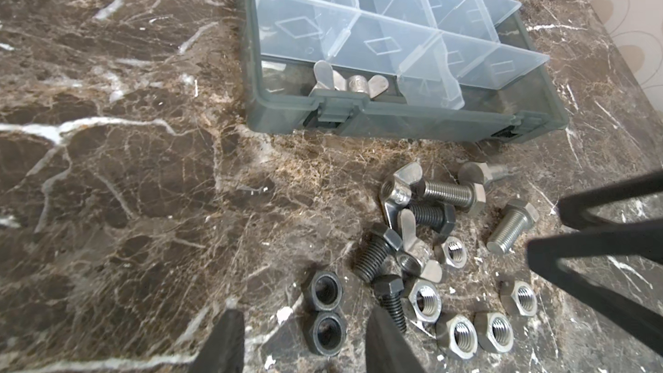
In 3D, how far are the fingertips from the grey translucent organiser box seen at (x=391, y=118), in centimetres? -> It measures 15.3 centimetres.
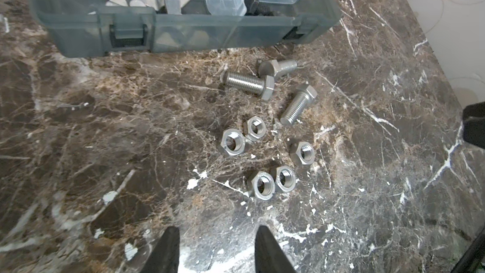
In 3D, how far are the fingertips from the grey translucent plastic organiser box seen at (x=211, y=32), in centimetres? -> It measures 15.4 centimetres.
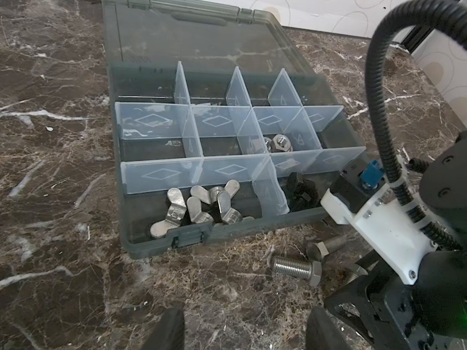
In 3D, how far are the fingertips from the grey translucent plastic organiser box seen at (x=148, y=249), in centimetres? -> It measures 14.2 centimetres.
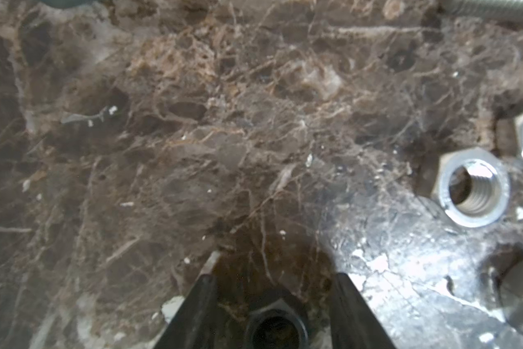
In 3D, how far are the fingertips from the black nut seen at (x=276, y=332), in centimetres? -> It measures 1.5 centimetres.
